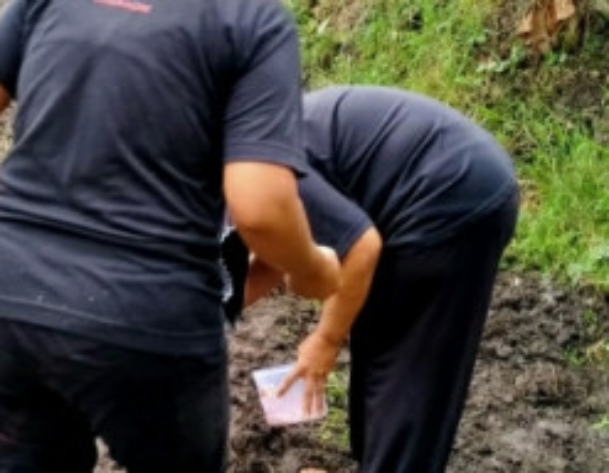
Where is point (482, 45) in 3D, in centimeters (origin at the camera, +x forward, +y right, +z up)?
(517, 78, 84)

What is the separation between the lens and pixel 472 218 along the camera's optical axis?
2.58 metres

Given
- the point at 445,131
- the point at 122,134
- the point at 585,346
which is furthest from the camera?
the point at 585,346

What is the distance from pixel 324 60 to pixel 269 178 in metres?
4.14

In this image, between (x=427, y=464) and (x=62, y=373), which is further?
(x=427, y=464)

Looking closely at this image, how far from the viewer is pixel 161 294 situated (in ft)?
5.92

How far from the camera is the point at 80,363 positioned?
179cm

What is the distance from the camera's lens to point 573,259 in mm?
4307

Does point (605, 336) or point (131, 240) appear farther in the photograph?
point (605, 336)

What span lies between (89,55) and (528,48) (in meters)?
3.44

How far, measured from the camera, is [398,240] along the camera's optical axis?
2616mm

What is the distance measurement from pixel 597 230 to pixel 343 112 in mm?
1969

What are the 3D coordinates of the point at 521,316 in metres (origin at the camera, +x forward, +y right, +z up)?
(4.16, 0.74, -0.27)

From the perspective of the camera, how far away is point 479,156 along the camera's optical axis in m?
2.60

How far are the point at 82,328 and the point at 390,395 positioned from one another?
1.15 meters

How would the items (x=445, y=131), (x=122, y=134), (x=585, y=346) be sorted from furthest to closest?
1. (x=585, y=346)
2. (x=445, y=131)
3. (x=122, y=134)

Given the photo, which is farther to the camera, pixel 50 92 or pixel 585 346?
pixel 585 346

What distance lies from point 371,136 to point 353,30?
10.9 ft

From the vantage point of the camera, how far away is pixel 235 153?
71.2 inches

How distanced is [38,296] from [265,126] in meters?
0.44

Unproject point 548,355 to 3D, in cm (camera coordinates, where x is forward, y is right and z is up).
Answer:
(400, 79, -39)

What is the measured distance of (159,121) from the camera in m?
1.79

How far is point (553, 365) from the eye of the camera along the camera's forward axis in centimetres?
395
